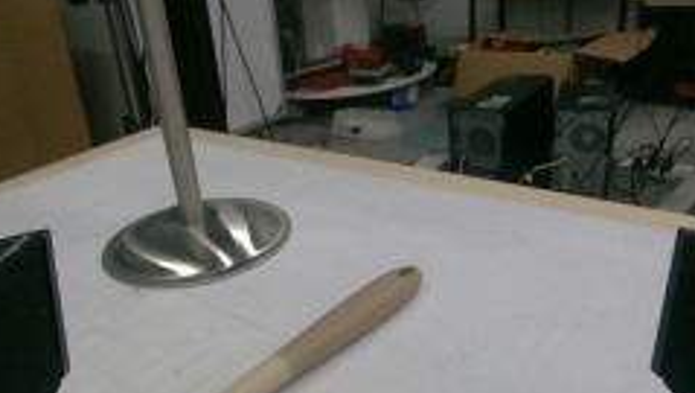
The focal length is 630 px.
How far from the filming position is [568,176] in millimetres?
1835

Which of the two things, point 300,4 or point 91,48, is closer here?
point 91,48

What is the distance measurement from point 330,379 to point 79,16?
7.451 feet

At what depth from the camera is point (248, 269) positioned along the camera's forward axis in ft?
1.434

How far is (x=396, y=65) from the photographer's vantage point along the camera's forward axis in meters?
3.401

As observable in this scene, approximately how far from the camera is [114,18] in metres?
2.170

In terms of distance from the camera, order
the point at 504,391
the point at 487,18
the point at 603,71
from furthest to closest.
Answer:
1. the point at 487,18
2. the point at 603,71
3. the point at 504,391

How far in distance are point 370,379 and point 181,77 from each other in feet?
4.576

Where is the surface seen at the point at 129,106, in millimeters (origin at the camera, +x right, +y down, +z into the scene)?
(-812, -334, 2300)

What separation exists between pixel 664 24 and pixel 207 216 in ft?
8.568

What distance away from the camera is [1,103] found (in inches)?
72.81

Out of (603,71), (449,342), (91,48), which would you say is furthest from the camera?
(603,71)

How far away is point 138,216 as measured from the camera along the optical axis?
54.4cm

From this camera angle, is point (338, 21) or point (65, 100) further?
point (338, 21)

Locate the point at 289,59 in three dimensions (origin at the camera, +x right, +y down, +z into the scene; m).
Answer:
(-0.318, -0.722, 3.381)

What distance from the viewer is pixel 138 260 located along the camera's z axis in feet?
1.488

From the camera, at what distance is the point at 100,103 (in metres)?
2.387

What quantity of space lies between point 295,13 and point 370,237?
3208 millimetres

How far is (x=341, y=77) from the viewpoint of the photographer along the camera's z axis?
3.245 m

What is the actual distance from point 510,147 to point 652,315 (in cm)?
152.4

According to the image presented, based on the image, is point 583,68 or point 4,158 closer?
point 4,158

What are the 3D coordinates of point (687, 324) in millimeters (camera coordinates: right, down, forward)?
(44, 17, 86)

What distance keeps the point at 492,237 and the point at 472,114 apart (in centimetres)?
140.3
